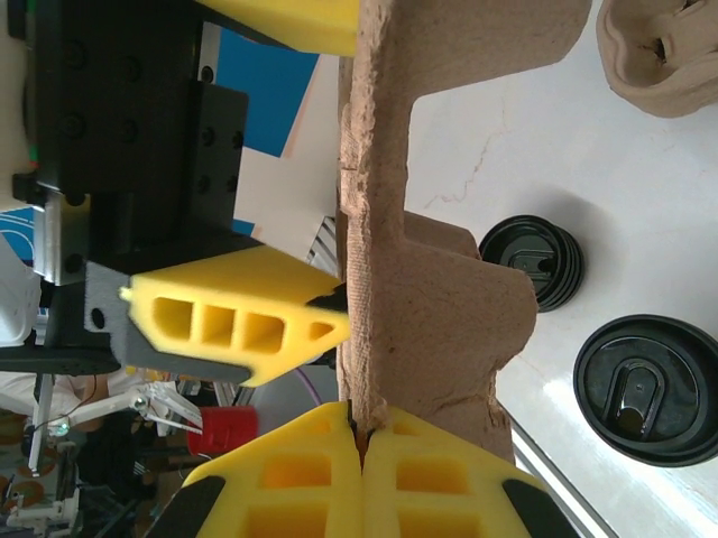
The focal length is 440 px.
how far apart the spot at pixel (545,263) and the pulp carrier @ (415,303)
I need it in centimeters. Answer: around 35.5cm
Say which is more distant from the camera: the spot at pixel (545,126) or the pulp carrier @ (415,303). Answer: the spot at pixel (545,126)
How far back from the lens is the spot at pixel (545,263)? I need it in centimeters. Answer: around 40.6cm
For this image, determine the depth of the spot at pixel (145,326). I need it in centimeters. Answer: around 11.1cm
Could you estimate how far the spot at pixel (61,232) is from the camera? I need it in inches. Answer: around 4.7in
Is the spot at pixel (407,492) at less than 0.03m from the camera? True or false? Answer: false
